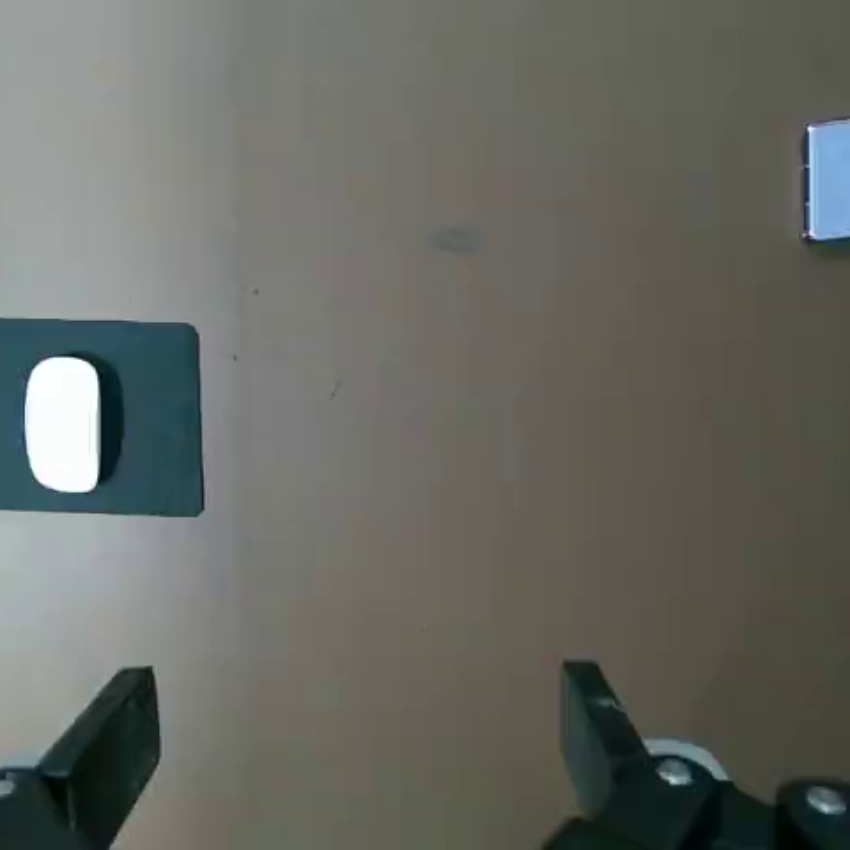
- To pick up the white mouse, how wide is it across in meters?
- 0.063 m
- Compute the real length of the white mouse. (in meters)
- 0.111 m
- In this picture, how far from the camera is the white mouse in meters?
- 0.551 m
